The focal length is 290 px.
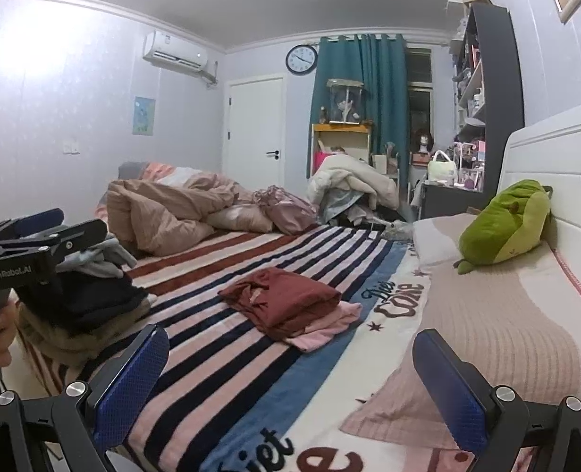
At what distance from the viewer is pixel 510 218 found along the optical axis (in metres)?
0.60

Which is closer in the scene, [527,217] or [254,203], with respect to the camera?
[527,217]

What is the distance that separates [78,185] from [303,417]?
2.62 metres

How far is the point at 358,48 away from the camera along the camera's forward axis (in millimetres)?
2751

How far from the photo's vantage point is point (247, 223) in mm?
1356

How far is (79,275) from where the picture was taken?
41.3cm

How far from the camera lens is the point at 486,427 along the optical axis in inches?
2.23

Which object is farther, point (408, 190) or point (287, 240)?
point (408, 190)

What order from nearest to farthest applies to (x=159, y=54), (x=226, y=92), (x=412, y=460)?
(x=412, y=460) → (x=159, y=54) → (x=226, y=92)

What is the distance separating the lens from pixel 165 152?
2942 mm

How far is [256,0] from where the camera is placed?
2.25m

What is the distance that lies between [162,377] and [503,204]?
2.943 ft

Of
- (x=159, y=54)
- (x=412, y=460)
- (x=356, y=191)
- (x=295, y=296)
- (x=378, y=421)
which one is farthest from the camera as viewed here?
(x=159, y=54)

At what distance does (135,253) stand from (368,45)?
3161 mm

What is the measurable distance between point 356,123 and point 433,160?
109.7 centimetres

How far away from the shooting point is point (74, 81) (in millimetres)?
1750

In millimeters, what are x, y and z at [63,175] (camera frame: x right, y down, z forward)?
(-1922, -532, 1876)

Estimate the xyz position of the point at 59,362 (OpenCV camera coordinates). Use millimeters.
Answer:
(-439, 235, 380)

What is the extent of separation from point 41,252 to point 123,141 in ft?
9.41

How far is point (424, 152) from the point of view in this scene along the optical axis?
281.7cm

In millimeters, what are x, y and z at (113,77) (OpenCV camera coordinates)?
(-1686, -1547, 2109)

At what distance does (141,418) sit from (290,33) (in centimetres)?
391.2

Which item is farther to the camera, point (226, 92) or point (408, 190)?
point (226, 92)
